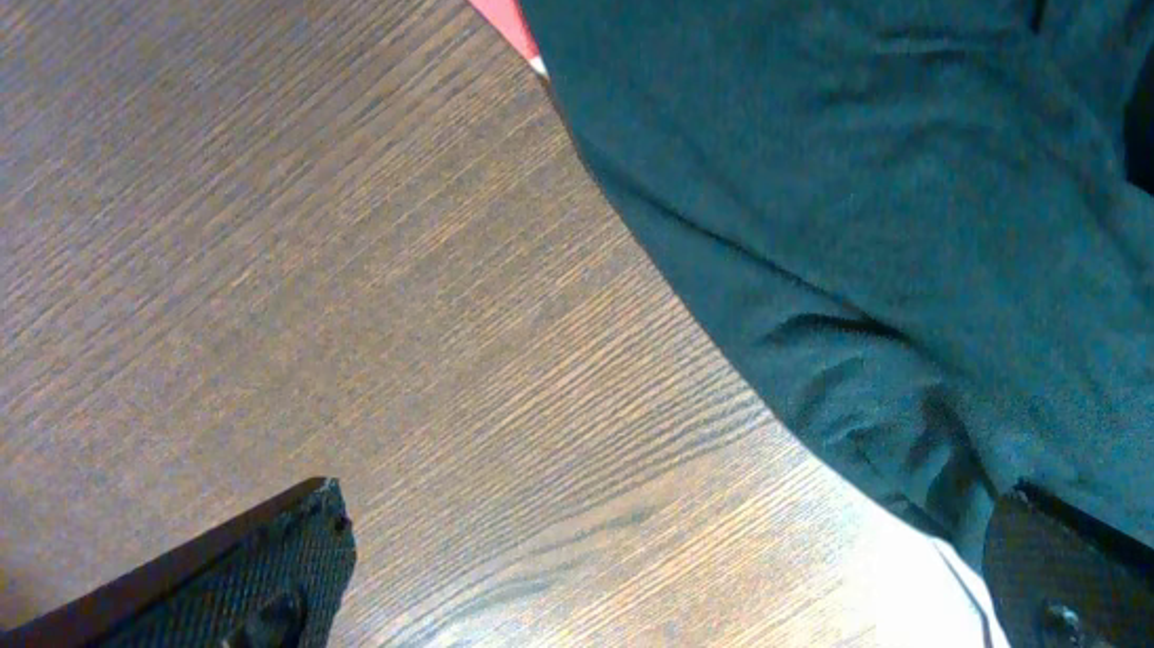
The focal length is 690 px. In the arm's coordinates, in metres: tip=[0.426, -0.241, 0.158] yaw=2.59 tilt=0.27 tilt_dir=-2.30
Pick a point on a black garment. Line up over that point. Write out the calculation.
Black garment: pixel (957, 152)
Going straight down, the gripper lands at: (648, 288)
Gap right in the image: about 0.112 m
Gap up in the image: about 0.051 m
Image right, in the arm's axes = (cos(yaw), sin(yaw)) = (cos(2.59), sin(2.59)) = (-0.852, 0.524)
Image up, in the arm's axes = (-sin(yaw), cos(yaw)) = (-0.524, -0.852)
Move = gap right * image right + gap up * image up = 0.112 * (-0.852, 0.524) + 0.051 * (-0.524, -0.852) = (-0.122, 0.015) m
Goal = tip + move = (0.426, -0.241) + (-0.122, 0.015) = (0.304, -0.226) m
Length of the move = sqrt((-0.122)^2 + 0.015^2) = 0.123 m
Lined up before the move (within 0.02 m)? 0.123 >= 0.02, so no
